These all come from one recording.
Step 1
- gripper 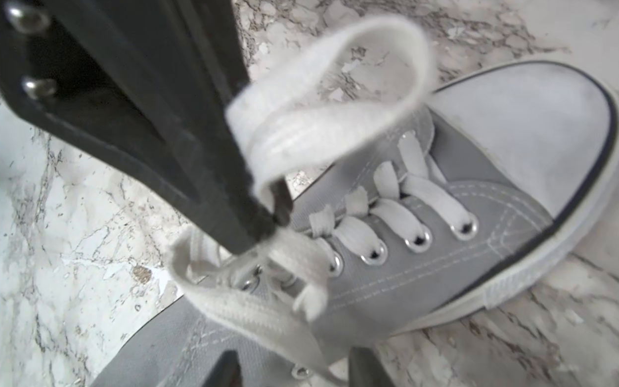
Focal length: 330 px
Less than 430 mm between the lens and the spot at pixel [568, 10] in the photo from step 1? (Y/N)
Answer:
Y
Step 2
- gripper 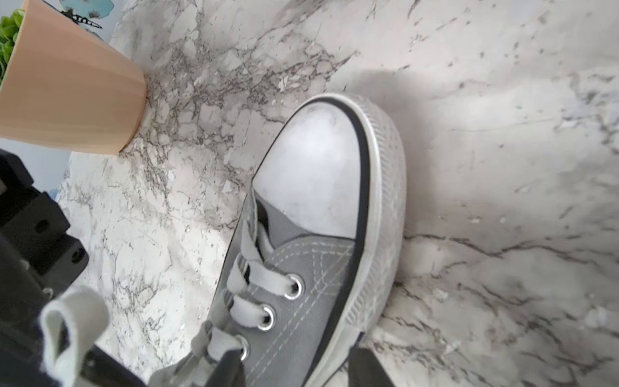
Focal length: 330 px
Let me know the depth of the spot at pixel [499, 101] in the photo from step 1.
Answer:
about 136 mm
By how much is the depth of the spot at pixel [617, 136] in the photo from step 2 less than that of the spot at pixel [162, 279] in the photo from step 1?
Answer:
89 mm
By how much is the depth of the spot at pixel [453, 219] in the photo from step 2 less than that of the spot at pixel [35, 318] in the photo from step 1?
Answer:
86 mm
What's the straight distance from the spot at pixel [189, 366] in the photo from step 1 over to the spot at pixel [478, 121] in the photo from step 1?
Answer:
about 136 mm
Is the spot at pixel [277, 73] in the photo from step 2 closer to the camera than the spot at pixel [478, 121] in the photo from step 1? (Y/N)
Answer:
N
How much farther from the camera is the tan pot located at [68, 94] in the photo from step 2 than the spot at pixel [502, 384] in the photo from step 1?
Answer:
167 mm
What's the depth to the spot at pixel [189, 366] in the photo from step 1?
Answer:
about 113 mm
